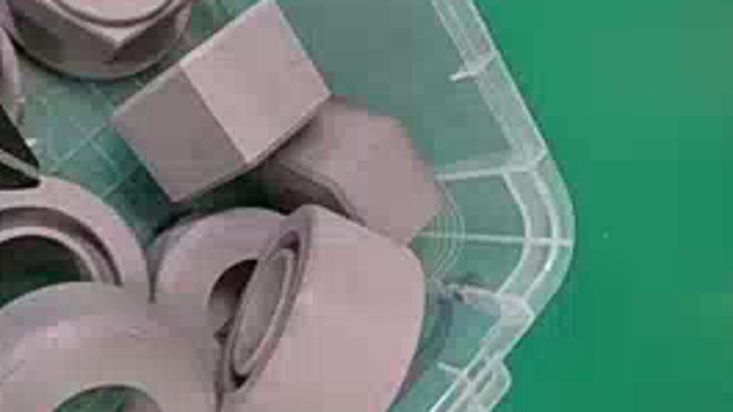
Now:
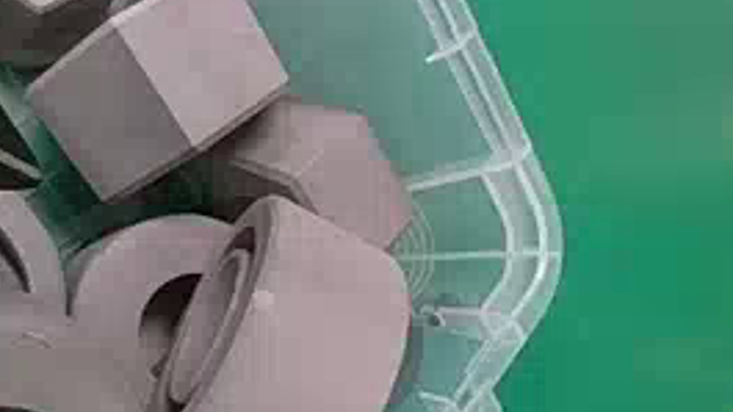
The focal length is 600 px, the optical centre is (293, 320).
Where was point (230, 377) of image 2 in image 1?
[280, 362]
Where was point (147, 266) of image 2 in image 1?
[214, 253]
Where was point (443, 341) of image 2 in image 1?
[467, 314]
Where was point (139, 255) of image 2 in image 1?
[207, 246]
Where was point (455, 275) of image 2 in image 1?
[480, 256]
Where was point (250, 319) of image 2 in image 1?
[296, 310]
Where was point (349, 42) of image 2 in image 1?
[386, 53]
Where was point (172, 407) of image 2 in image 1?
[235, 379]
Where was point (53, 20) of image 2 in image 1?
[130, 45]
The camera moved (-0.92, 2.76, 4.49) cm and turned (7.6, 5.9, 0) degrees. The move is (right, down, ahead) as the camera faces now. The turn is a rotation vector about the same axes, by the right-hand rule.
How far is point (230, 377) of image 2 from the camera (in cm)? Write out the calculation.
Match in image 1: (280, 362)
Lens distortion: small
Corrected for the turn = (280, 362) rotated by (-7.6, -5.9, 0) degrees = (217, 444)
Disparity in y = 444 − 377 = 67 px
Pixels from centre = 444 − 320 = 124 px
Depth = (focal length × move down − pixels from centre × move ahead) ÷ disparity = (600 × 2.76 − 124 × 4.49) ÷ 67 = (1656 − 556.76) ÷ 67 = 1099.24 ÷ 67 = 16.4 cm
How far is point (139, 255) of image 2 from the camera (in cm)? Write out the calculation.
Match in image 1: (207, 246)
Lens distortion: small
Corrected for the turn = (207, 246) rotated by (-7.6, -5.9, 0) degrees = (144, 325)
Disparity in y = 325 − 255 = 70 px
Pixels from centre = 325 − 320 = 5 px
Depth = (focal length × move down − pixels from centre × move ahead) ÷ disparity = (600 × 2.76 − 5 × 4.49) ÷ 70 = (1656 − 22.45) ÷ 70 = 1633.55 ÷ 70 = 23.3 cm
